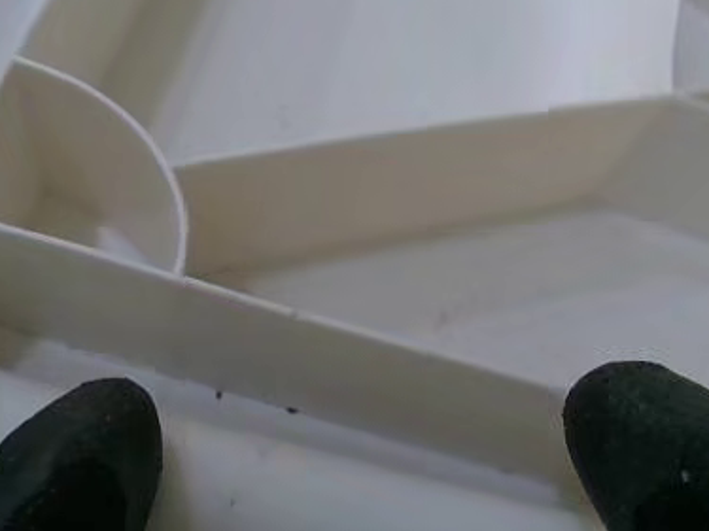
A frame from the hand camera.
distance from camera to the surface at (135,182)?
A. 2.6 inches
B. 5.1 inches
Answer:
B
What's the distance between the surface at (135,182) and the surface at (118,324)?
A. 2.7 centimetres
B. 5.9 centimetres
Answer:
A
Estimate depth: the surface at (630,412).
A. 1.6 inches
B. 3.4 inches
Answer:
B
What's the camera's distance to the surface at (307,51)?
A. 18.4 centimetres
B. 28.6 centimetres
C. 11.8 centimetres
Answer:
A
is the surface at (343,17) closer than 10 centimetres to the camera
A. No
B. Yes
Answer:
A
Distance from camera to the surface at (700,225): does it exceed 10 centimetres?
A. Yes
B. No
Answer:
A
